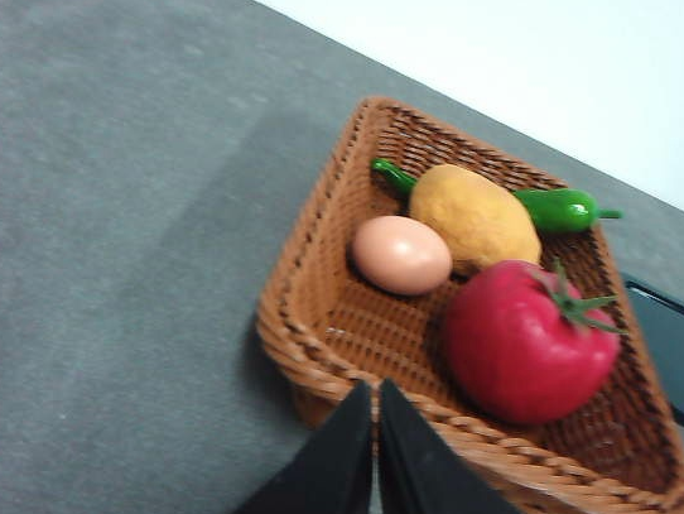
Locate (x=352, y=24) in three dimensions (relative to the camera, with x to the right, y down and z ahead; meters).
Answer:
(0.013, -0.272, 0.675)

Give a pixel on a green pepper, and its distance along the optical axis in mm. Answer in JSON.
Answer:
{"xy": [555, 209], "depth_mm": 390}

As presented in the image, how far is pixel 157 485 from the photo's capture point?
21.1 cm

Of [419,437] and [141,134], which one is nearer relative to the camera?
[419,437]

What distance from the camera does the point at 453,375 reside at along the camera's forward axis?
0.284 meters

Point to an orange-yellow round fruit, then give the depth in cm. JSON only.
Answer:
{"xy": [473, 217], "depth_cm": 34.0}

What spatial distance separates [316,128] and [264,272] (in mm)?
204

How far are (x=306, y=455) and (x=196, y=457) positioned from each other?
0.491 ft

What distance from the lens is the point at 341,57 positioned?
0.655 meters

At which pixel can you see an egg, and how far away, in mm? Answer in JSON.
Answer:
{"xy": [400, 255], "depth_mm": 309}

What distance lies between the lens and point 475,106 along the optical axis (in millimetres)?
709

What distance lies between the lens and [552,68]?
0.670 metres

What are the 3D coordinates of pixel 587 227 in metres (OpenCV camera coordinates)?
(0.171, -0.020, 0.391)

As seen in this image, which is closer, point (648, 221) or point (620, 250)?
point (620, 250)

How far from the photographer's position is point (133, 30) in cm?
48.4

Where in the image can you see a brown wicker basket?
(330, 336)

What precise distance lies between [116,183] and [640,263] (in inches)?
18.96

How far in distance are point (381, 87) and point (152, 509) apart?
521 millimetres

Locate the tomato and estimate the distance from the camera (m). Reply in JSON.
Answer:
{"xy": [526, 344], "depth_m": 0.248}

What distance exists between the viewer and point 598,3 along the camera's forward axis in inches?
24.53

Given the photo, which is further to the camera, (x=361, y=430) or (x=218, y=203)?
(x=218, y=203)

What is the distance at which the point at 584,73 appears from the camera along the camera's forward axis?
66.9 centimetres
